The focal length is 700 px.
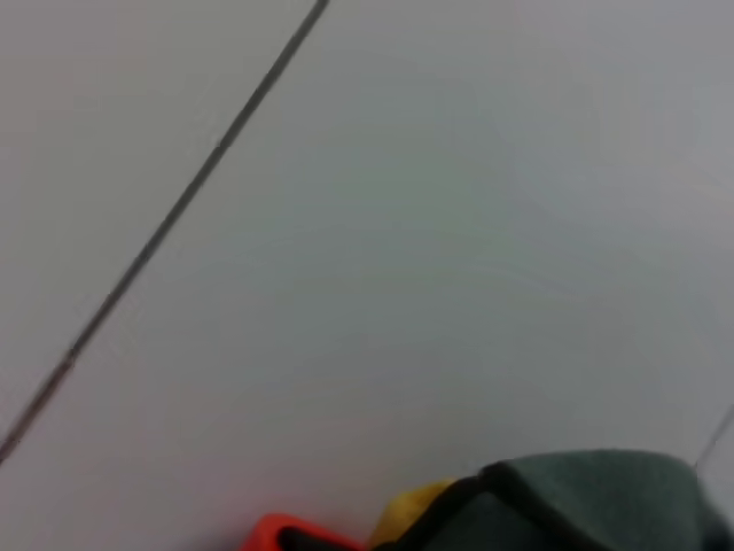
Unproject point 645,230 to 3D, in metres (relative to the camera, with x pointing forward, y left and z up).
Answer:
(0.411, -0.167, 0.028)

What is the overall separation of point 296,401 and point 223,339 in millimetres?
51

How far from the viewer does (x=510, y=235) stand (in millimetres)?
381

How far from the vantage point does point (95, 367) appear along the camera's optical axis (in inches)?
13.05

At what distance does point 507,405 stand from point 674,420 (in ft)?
0.394

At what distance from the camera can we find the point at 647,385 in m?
0.423

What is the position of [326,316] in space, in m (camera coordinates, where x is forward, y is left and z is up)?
(0.356, 0.017, -0.019)

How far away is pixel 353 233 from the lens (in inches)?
13.95

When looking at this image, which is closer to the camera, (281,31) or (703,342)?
(281,31)

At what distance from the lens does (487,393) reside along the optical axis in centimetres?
39.0

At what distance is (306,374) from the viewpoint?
36.0cm

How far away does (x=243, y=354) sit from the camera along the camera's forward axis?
349 millimetres

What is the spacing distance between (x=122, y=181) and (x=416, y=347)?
169mm

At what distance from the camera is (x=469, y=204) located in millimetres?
372

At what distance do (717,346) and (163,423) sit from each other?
13.07 inches

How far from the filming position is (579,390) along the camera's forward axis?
0.409m

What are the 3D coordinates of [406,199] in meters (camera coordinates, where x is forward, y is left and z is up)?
(0.361, -0.024, 0.041)

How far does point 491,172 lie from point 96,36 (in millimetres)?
203

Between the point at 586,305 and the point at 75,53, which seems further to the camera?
the point at 586,305

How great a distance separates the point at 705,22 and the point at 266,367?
0.325 meters
